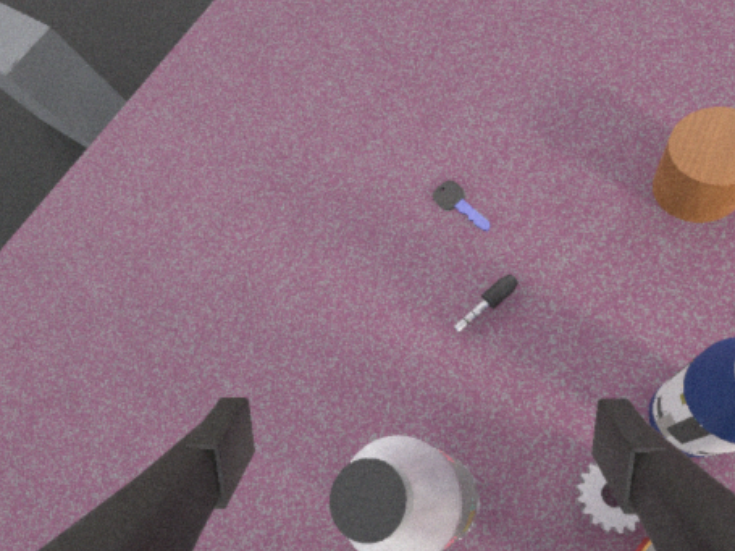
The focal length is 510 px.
### Distance of the spot at [102, 67] from the lens?
A) 1916 millimetres
B) 2732 millimetres
A

### Next, the distance between the cylinder @ [711, 164] and the plug @ [490, 299].
A) 159 millimetres
B) 81 millimetres
C) 309 millimetres
D) 601 millimetres
A

### As seen in the photo, which lies farther from the camera: the spot at [697, 12] or the gear @ [598, 506]?
A) the spot at [697, 12]
B) the gear @ [598, 506]
A

### how far away is the cylinder @ [711, 164] from the camera in this shot
A) 170 millimetres
B) 308 millimetres
B

